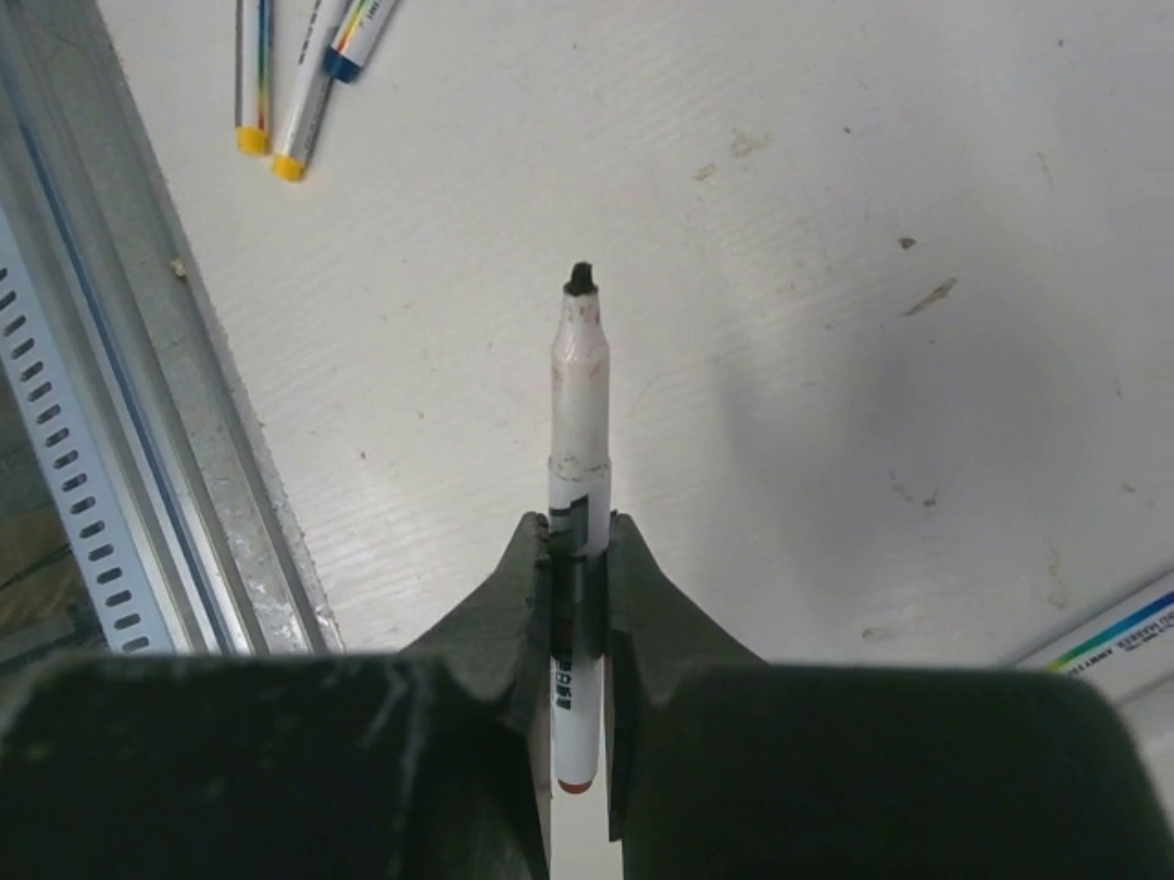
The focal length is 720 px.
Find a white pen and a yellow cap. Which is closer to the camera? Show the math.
White pen: pixel (580, 358), depth ≈ 12.4 cm
Yellow cap: pixel (250, 138), depth ≈ 25.0 cm
Comparison: 12.4 < 25.0
Closer to the camera: white pen
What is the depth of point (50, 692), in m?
0.03
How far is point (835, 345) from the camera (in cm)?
20.3
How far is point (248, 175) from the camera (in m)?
0.26
